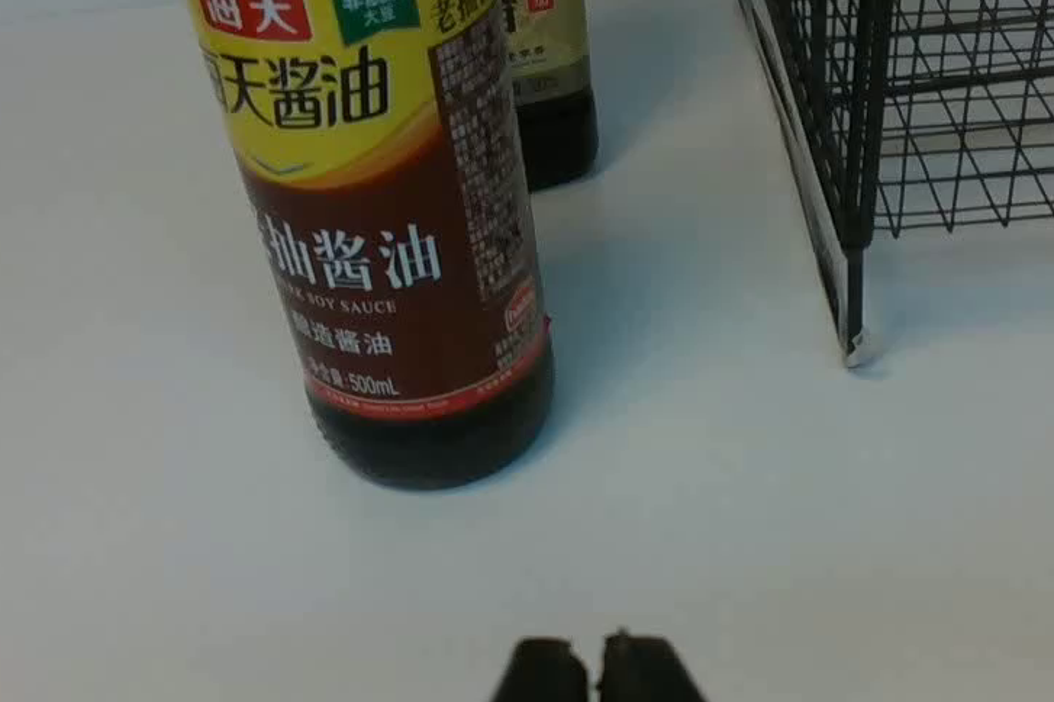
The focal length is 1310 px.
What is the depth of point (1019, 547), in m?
0.31
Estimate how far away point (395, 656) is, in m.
0.31
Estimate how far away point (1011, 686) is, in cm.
28.2
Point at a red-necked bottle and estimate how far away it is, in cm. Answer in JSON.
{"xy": [397, 203], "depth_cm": 28.2}
